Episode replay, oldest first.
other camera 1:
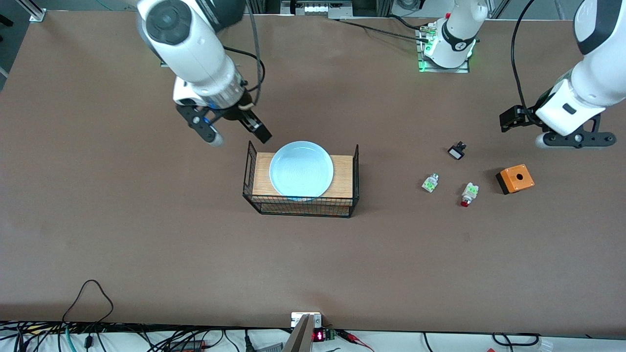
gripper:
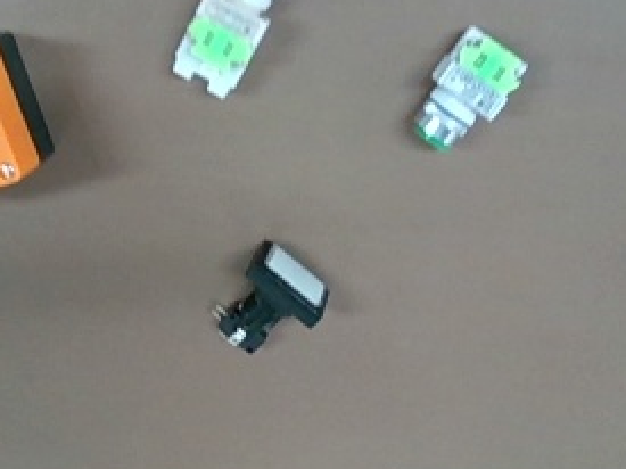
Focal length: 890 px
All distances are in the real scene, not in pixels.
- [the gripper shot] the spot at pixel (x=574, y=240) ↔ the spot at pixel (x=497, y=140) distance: 77 mm
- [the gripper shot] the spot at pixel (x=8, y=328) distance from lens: 552 mm
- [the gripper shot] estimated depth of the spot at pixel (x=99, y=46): 496 mm
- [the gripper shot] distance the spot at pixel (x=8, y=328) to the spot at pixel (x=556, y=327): 340 mm
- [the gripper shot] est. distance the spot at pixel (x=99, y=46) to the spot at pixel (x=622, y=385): 377 mm
